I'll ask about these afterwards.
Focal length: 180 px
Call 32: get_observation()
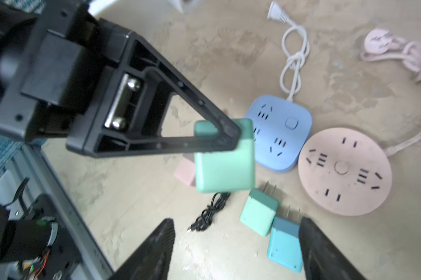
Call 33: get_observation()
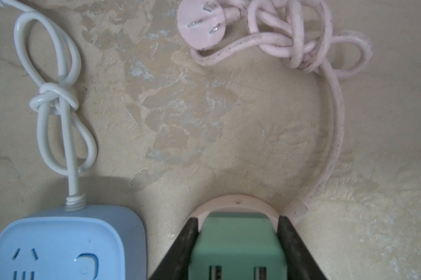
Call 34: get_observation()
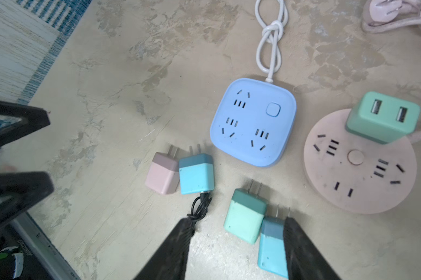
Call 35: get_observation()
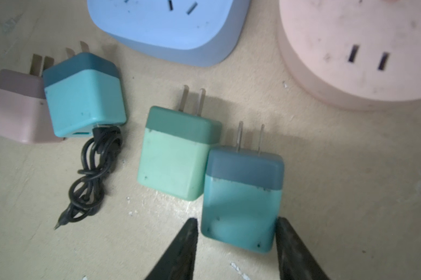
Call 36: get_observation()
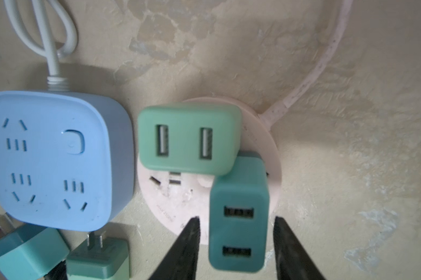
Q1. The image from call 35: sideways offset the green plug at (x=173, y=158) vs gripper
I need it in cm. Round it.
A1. left 3 centimeters

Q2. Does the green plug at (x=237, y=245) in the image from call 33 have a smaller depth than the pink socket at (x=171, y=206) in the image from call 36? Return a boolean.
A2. true

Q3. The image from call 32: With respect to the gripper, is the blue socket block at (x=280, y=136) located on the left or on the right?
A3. right

